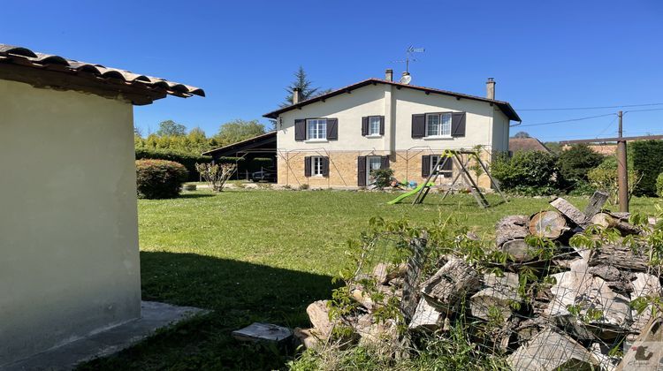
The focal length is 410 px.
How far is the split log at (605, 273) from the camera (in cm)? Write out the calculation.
Edge pixels: (589, 273), (621, 273)
Actual size ≈ 20.8 cm
Size in the image = 621 − 589 = 32 px
Distance = focal length × actual size ÷ size in the image = 410 × 20.8 ÷ 32 = 266.5 cm
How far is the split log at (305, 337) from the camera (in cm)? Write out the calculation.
Edge pixels: (296, 327), (316, 347)
Actual size ≈ 22.0 cm
Size in the image = √((316 − 296)² + (347 − 327)²) = 28 px
Distance = focal length × actual size ÷ size in the image = 410 × 22.0 ÷ 28 = 322.1 cm
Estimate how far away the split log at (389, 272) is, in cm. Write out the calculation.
Edge pixels: (372, 272), (405, 272)
Actual size ≈ 28.1 cm
Size in the image = 405 − 372 = 33 px
Distance = focal length × actual size ÷ size in the image = 410 × 28.1 ÷ 33 = 349.1 cm
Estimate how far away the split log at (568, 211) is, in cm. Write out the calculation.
Edge pixels: (553, 199), (585, 223)
Actual size ≈ 32.9 cm
Size in the image = √((585 − 553)² + (223 − 199)²) = 40 px
Distance = focal length × actual size ÷ size in the image = 410 × 32.9 ÷ 40 = 337.2 cm
